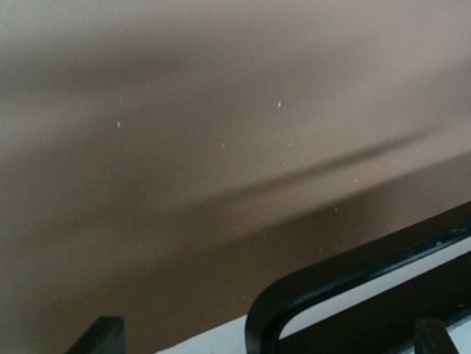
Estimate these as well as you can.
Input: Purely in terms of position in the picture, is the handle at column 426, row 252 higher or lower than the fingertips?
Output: The handle at column 426, row 252 is higher in the picture.
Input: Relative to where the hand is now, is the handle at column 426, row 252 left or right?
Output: Easy: right.
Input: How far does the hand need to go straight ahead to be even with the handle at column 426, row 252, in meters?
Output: 0.031 m more.
